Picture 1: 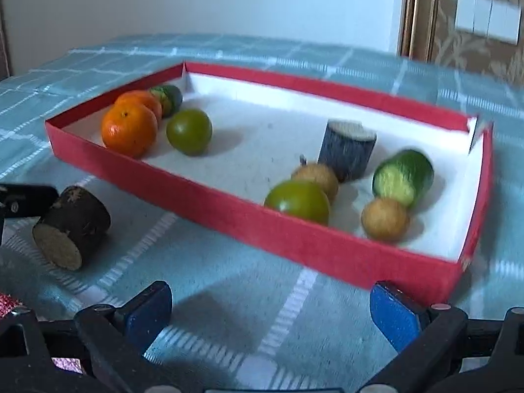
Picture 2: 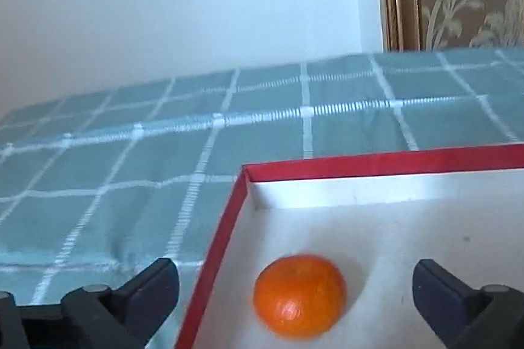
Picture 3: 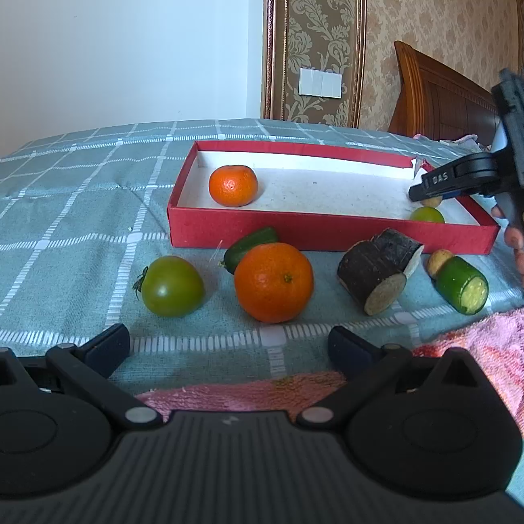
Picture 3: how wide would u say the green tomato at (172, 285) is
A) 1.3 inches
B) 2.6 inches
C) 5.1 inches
A
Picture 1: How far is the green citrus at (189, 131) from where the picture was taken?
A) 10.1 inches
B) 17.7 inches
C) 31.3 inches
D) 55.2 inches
A
